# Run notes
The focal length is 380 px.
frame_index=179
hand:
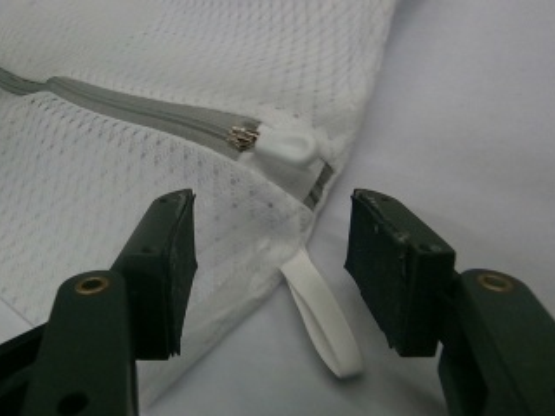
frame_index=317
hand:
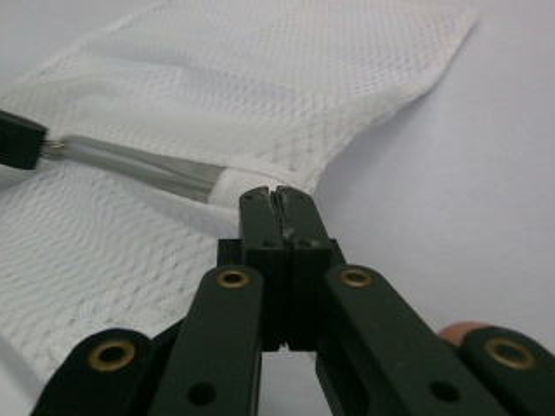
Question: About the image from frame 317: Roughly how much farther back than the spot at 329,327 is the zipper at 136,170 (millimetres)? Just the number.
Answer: 136

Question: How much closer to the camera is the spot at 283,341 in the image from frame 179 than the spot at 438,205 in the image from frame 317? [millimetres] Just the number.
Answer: 71

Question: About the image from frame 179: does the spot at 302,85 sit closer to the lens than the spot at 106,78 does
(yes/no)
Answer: Yes

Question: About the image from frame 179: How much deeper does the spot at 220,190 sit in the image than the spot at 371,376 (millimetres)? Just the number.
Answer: 24

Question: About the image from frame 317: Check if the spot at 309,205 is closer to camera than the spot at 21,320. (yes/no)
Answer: Yes

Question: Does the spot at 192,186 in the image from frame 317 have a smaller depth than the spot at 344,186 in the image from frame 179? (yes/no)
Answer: No

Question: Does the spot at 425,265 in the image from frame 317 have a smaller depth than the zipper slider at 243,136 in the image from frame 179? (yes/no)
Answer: No

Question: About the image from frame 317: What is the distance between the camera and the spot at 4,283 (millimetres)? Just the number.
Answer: 172

